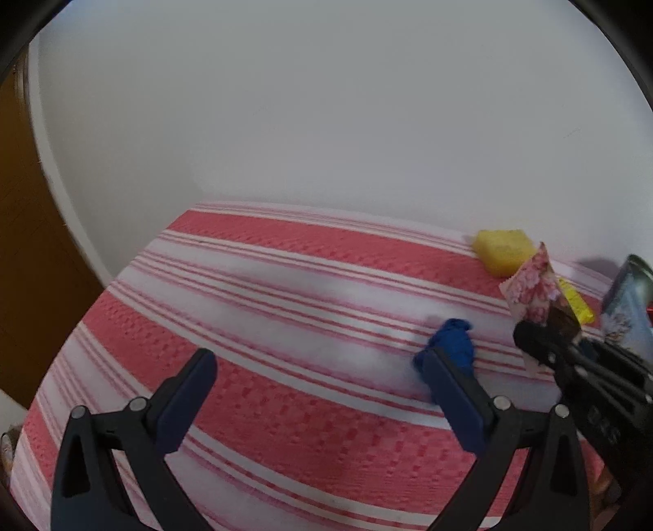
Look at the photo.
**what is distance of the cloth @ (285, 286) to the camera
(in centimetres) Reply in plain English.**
The camera sees the cloth @ (285, 286) at a depth of 20.0 centimeters.

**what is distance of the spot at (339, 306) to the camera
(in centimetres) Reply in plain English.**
The camera sees the spot at (339, 306) at a depth of 18.3 centimeters.

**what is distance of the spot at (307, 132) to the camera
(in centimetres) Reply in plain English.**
The camera sees the spot at (307, 132) at a depth of 24.7 centimeters.

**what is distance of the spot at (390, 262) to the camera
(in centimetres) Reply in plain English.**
The camera sees the spot at (390, 262) at a depth of 21.5 centimeters.

